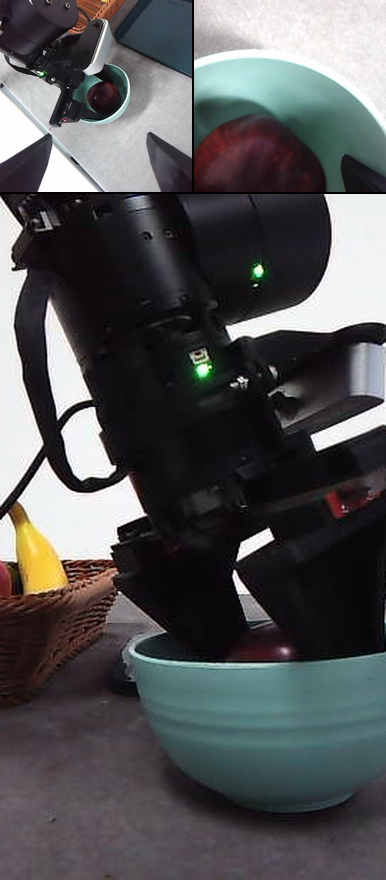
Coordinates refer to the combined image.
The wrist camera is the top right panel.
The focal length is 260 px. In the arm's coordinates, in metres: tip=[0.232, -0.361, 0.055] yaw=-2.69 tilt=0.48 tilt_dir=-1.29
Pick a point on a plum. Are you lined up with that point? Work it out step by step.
Plum: pixel (256, 176)
Where the gripper would land: (267, 163)
Error right in the picture ~ -0.006 m
Error up in the picture ~ -0.001 m
Picture right, in the arm's axes = (cos(yaw), sin(yaw)) = (cos(-2.69), sin(-2.69)) = (-0.900, -0.436)
Picture up, in the arm's axes = (-sin(yaw), cos(yaw)) = (0.436, -0.900)
Move = error right * picture right + error up * picture up = -0.006 * (-0.900, -0.436) + (-0.001) * (0.436, -0.900) = (0.005, 0.004) m
New position = tip + move = (0.232, -0.361) + (0.005, 0.004) = (0.237, -0.357) m
Length of the move = sqrt(0.005**2 + 0.004**2) = 0.006 m
Lined up (within 0.02 m)? 0.006 < 0.02, so yes
